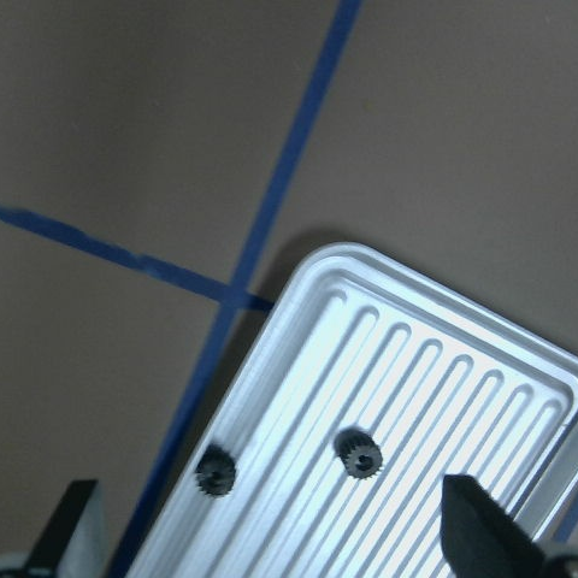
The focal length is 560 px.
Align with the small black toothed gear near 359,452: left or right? Right
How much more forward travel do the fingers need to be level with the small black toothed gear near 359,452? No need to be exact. Around 13 cm
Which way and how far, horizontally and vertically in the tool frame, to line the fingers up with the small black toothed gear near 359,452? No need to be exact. 6 cm to the right and 4 cm down
